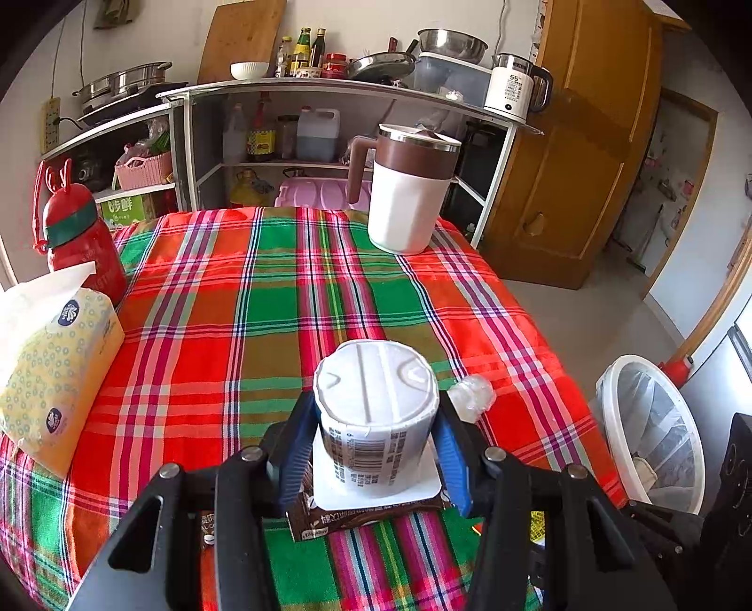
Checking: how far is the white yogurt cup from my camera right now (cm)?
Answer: around 9.9 centimetres
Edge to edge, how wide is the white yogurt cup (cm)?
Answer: around 4.1 centimetres
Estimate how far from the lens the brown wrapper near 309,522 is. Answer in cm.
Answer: around 11.5 centimetres
